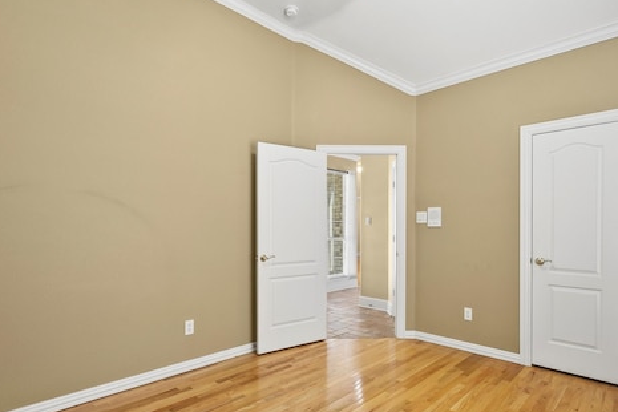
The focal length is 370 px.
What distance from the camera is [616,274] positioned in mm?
2807

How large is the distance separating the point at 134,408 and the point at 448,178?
11.4ft

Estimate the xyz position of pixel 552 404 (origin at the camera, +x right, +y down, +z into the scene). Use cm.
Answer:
(175, 143, 251)

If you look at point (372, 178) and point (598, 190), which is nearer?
point (598, 190)

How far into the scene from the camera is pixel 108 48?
284cm

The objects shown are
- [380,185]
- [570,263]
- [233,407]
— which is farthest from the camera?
[380,185]

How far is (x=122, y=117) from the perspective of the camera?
288 centimetres

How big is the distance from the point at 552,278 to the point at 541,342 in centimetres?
59

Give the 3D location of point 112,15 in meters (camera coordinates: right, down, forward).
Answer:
(-1.41, -1.37, 2.87)

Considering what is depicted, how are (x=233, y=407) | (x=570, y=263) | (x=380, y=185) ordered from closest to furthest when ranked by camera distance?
(x=233, y=407) → (x=570, y=263) → (x=380, y=185)

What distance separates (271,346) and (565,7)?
3.78 m

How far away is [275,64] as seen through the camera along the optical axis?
391 centimetres

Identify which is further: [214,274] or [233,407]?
[214,274]

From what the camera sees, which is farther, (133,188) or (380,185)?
(380,185)

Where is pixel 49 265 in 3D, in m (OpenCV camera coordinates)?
(-1.68, 0.39, 2.52)

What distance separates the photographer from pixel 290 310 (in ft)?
12.2

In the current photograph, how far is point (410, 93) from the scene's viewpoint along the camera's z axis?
4296 millimetres

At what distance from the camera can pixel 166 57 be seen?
3.14 m

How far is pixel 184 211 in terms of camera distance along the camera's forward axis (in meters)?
3.19

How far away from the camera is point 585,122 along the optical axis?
302 cm

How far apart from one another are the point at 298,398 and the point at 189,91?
2.61 m

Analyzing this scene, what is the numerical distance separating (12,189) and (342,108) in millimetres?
2928

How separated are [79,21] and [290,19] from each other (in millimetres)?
1816
